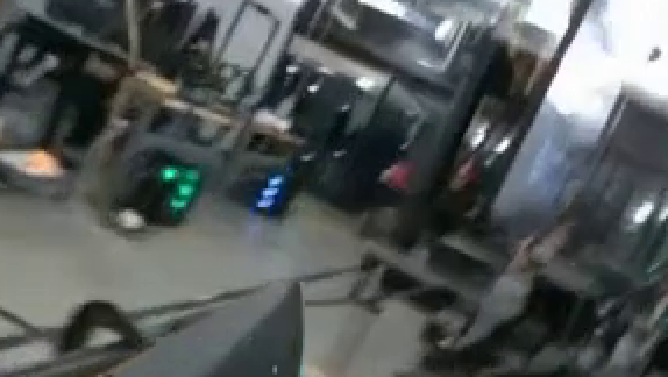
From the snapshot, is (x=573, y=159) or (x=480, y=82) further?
(x=573, y=159)

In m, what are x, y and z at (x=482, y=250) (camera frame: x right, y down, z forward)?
(0.251, 0.103, 1.244)

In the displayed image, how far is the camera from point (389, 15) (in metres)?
5.199

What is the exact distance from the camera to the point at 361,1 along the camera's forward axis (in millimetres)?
5215

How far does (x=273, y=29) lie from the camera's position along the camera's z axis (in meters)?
5.274

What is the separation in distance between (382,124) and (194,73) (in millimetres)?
1322

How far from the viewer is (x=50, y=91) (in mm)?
4673

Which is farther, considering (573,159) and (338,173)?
(338,173)

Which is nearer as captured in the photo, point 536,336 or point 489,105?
point 536,336

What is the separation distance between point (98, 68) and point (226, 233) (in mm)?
1421

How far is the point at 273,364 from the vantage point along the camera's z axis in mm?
95

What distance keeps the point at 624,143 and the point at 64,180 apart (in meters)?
3.129

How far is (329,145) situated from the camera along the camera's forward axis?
5.354 meters

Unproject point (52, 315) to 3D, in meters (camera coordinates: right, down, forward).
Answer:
(-1.040, 0.475, 3.018)

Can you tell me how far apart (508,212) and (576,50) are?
0.288 m

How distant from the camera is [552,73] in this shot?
1.142 meters

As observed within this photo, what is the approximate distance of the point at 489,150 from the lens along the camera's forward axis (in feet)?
4.153

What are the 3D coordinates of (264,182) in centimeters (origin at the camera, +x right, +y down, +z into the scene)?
(-46.2, -4.3, 538.5)

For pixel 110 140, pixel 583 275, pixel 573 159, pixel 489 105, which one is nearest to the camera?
pixel 583 275

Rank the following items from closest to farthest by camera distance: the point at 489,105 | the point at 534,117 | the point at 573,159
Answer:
the point at 534,117
the point at 489,105
the point at 573,159

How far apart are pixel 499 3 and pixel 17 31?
289.9 cm

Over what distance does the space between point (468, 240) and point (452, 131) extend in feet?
0.615

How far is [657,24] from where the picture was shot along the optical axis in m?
4.006
